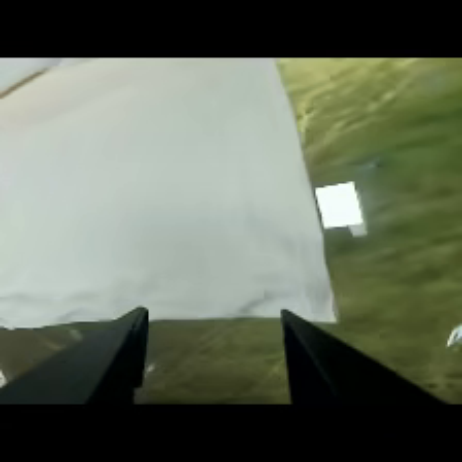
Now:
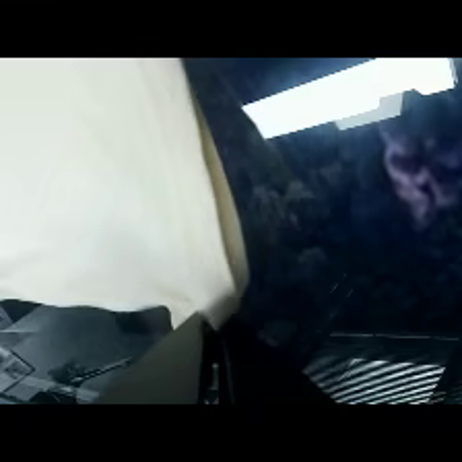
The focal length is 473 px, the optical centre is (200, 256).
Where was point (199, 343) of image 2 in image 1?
on the gripper
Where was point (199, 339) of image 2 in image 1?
on the gripper
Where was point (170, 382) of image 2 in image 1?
on the gripper
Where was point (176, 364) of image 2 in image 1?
on the gripper
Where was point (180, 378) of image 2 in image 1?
on the gripper
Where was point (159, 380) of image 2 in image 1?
on the gripper
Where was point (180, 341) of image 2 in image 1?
on the gripper
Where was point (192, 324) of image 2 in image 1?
on the gripper
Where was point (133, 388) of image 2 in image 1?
on the gripper
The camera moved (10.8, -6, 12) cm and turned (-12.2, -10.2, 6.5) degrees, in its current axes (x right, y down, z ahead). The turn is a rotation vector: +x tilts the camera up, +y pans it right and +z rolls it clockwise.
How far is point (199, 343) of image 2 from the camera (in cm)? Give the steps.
Match in image 1: it moves with the camera, so can't triangulate
Estimated depth ≈ 13.3 cm
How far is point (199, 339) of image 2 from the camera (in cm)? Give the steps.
Match in image 1: it moves with the camera, so can't triangulate
Estimated depth ≈ 13.5 cm
